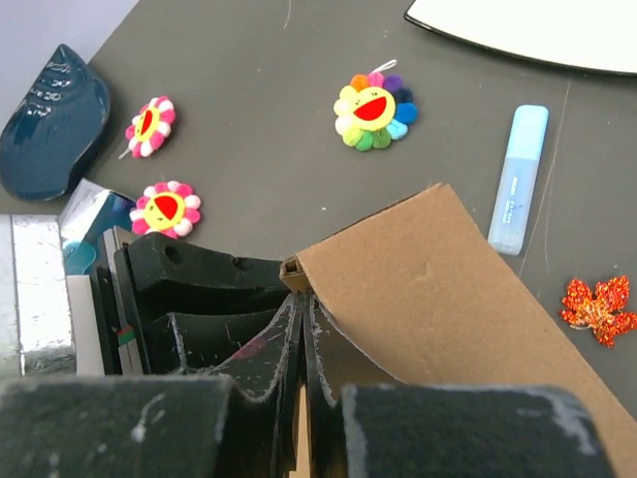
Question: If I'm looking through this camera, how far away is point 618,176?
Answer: about 292 mm

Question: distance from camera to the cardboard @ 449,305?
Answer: about 124 mm

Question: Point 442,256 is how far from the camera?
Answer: about 129 mm

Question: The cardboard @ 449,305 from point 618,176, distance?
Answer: about 253 mm

